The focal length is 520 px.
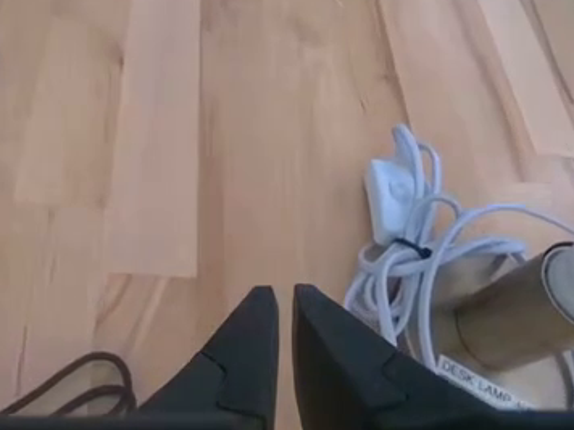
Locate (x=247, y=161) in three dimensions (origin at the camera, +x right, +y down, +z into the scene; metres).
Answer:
(-0.023, -0.030, 0.298)

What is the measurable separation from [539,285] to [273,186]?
0.14 meters

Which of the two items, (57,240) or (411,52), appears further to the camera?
(411,52)

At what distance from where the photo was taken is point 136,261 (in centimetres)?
25.0

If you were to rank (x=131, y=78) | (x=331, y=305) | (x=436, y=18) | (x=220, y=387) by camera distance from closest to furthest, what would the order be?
(x=220, y=387)
(x=331, y=305)
(x=131, y=78)
(x=436, y=18)

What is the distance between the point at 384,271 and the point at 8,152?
0.20 metres

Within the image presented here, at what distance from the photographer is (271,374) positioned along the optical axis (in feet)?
0.22

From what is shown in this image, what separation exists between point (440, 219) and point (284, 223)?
98 mm

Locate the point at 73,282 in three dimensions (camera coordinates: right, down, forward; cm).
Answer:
(-10.0, 3.2, 23.6)

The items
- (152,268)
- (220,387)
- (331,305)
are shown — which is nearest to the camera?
(220,387)

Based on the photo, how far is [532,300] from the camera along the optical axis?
0.726 feet

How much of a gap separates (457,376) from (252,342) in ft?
0.66

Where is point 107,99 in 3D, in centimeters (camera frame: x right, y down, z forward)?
(-10.3, -6.6, 29.0)

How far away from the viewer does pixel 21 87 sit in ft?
0.91

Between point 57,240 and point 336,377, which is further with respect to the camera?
point 57,240

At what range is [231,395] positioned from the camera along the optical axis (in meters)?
0.06

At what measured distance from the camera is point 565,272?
0.21 meters

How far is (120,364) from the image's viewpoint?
222 millimetres

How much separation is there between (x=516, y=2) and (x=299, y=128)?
264mm

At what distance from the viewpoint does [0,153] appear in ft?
0.84

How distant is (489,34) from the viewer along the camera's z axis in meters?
0.43

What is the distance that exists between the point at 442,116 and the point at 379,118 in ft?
0.16

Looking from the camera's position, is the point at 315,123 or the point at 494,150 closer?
the point at 315,123
